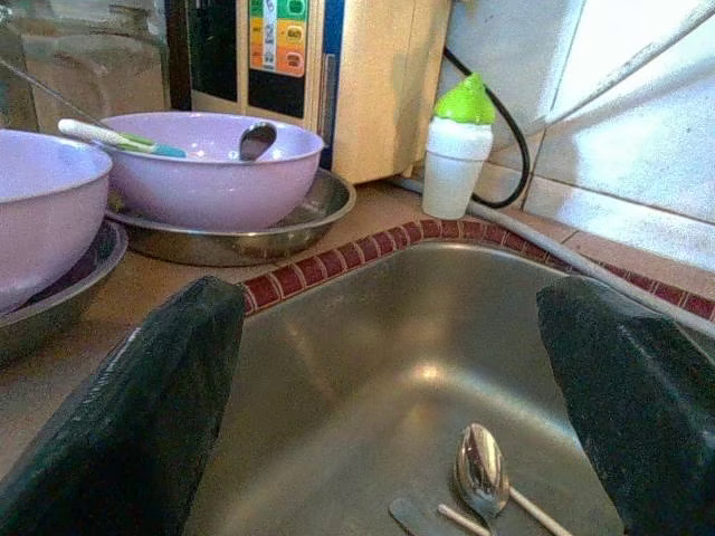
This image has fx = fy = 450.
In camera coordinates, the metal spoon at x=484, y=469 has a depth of 0.341m.
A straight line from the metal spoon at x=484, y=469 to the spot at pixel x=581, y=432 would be 0.294m long.
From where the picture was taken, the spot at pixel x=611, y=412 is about 0.074m away.
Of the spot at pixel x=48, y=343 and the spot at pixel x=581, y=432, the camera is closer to the spot at pixel x=581, y=432.
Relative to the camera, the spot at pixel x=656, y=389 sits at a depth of 0.064m.
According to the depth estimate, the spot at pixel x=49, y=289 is 0.185m from the camera.
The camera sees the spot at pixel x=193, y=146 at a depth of 0.335m.
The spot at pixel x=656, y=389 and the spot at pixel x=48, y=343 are 0.210m apart.
